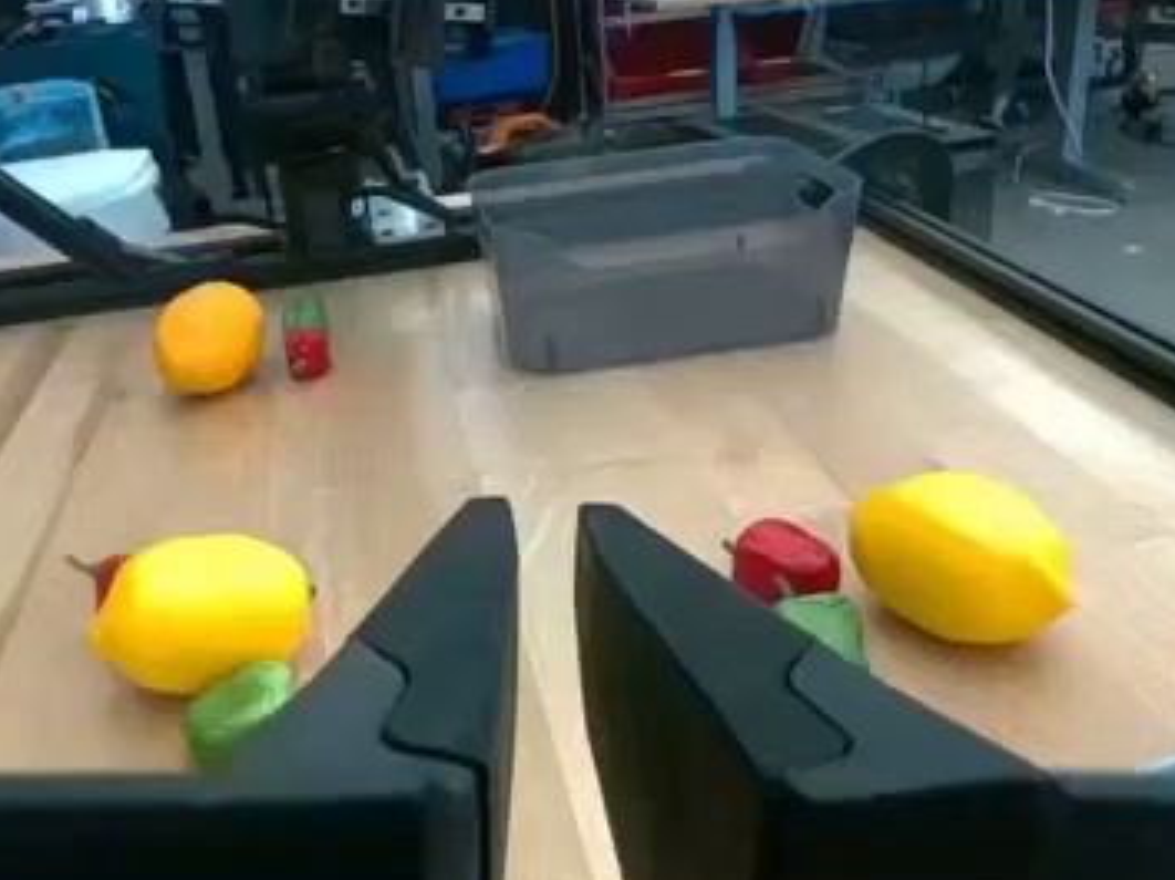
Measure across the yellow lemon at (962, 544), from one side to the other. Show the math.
Physical span ≈ 5.3 cm
Edges: (962, 473), (962, 642)
Span in the image = 642 − 473 = 169 px
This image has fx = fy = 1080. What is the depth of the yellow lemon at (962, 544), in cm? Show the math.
Distance from the camera = focal length × physical span ÷ span in the image = 1080 × 5.3 ÷ 169 = 33.9 cm
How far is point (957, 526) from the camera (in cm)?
33.0
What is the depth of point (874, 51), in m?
3.422
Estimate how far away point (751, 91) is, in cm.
342.6
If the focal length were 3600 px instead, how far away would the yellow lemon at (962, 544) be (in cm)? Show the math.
Distance from the camera = focal length × physical span ÷ span in the image = 3600 × 5.3 ÷ 169 = 112.9 cm
